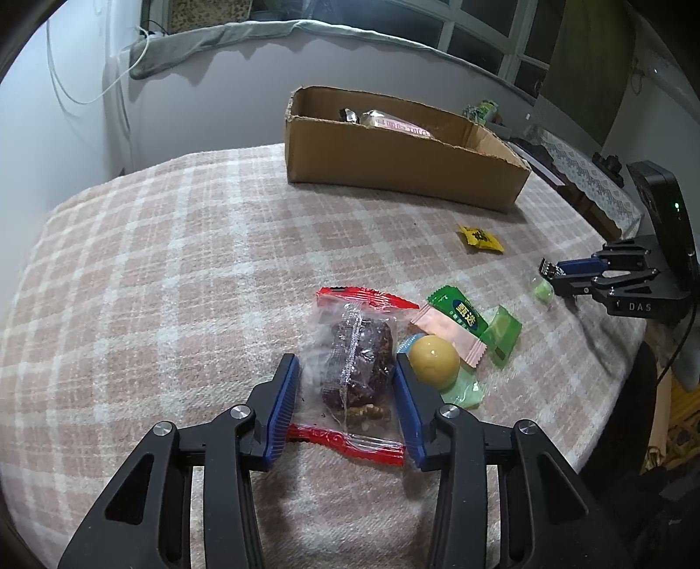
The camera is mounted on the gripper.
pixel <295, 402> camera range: 112 mm
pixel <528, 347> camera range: 152 mm
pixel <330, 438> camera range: 102 mm
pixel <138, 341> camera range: 115 mm
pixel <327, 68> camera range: 523 mm
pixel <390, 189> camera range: 239 mm
